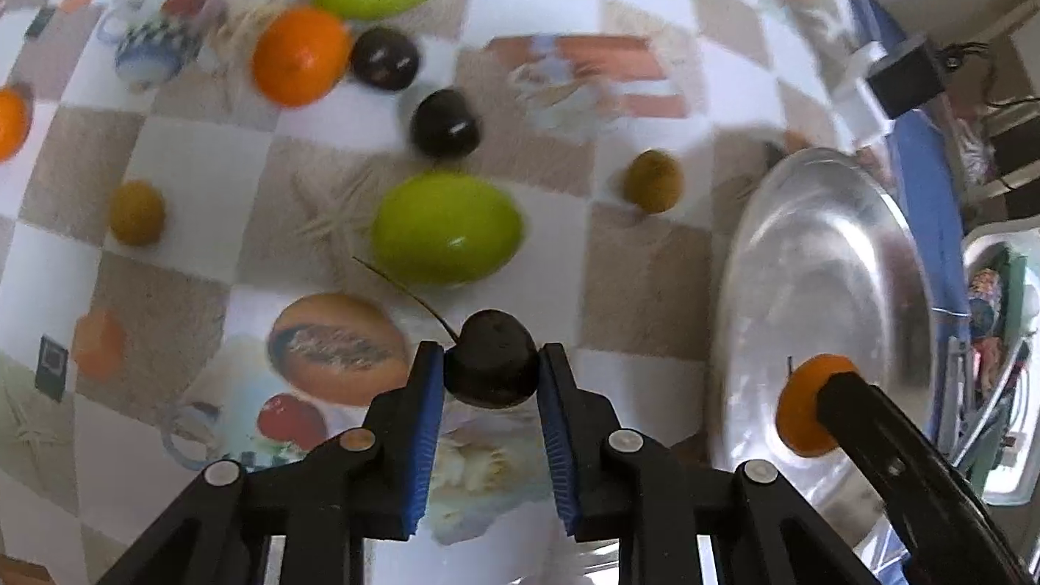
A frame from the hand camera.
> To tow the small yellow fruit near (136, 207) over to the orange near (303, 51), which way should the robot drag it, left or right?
Right.
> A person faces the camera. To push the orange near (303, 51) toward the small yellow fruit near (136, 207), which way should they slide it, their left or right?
Right.
